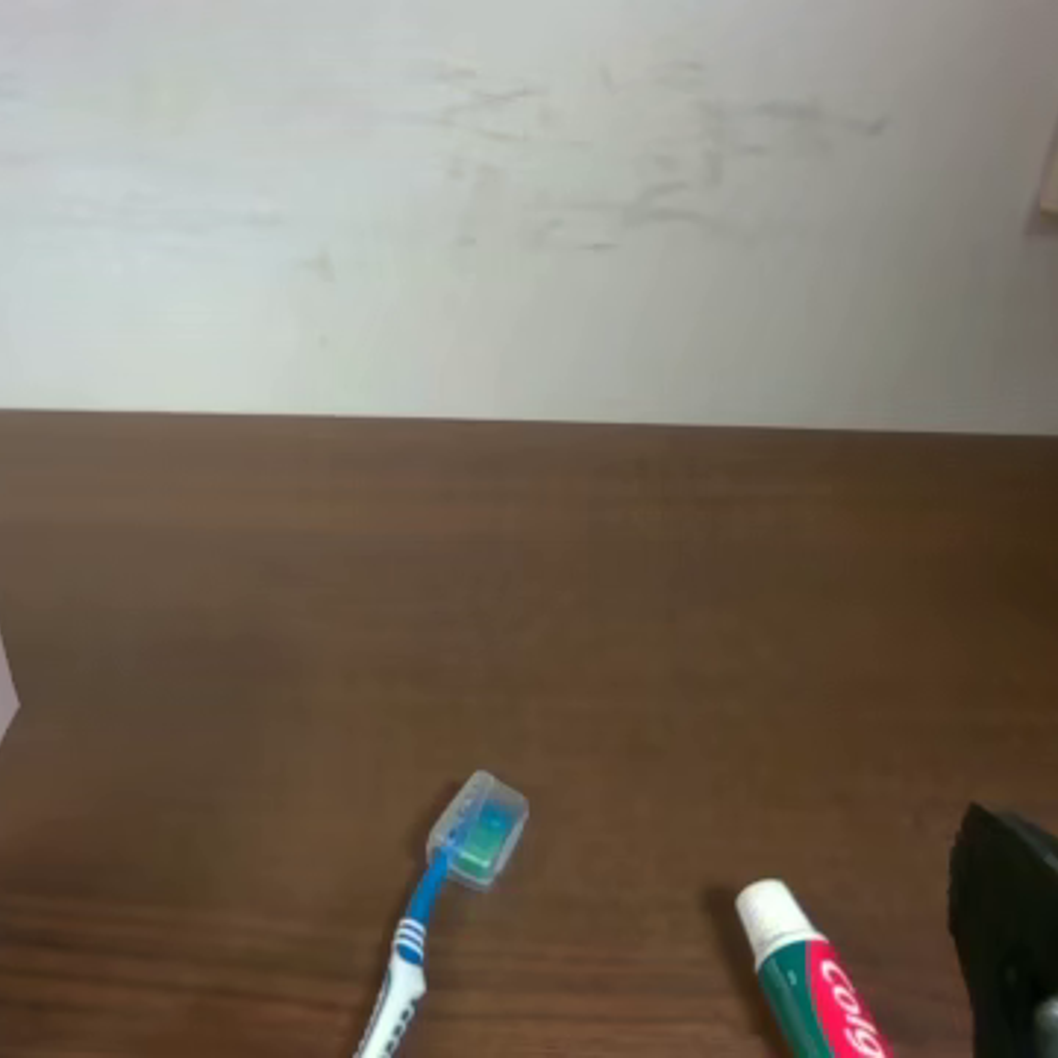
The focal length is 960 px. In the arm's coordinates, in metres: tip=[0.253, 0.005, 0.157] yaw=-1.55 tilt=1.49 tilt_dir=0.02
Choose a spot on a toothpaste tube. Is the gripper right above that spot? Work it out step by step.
Toothpaste tube: at (815, 985)
Going straight down, the gripper lands: below the image
Offset right in the image ~ 0.106 m
Offset up in the image ~ 0.094 m
Image right, in the arm's axes = (cos(yaw), sin(yaw)) = (cos(-1.55), sin(-1.55)) = (0.021, -1.000)
Image up, in the arm's axes = (-sin(yaw), cos(yaw)) = (1.000, 0.021)
Move = offset right * image right + offset up * image up = 0.106 * (0.021, -1.000) + 0.094 * (1.000, 0.021) = (0.096, -0.104) m
Goal = tip + move = (0.253, 0.005) + (0.096, -0.104) = (0.349, -0.099) m
Distance to move = sqrt(0.096**2 + (-0.104)**2) = 0.142 m
Lined up (within 0.02 m)? 0.142 >= 0.02, so no
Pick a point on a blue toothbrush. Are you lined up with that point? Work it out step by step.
Blue toothbrush: at (409, 941)
Going straight down, the gripper lands: below the image
Offset right in the image ~ -0.002 m
Offset up in the image ~ 0.114 m
Image right, in the arm's axes = (cos(yaw), sin(yaw)) = (cos(-1.55), sin(-1.55)) = (0.021, -1.000)
Image up, in the arm's axes = (-sin(yaw), cos(yaw)) = (1.000, 0.021)
Move = offset right * image right + offset up * image up = -0.002 * (0.021, -1.000) + 0.114 * (1.000, 0.021) = (0.114, 0.004) m
Goal = tip + move = (0.253, 0.005) + (0.114, 0.004) = (0.367, 0.009) m
Distance to move = sqrt(0.114**2 + 0.004**2) = 0.114 m
Lined up (within 0.02 m)? 0.114 >= 0.02, so no
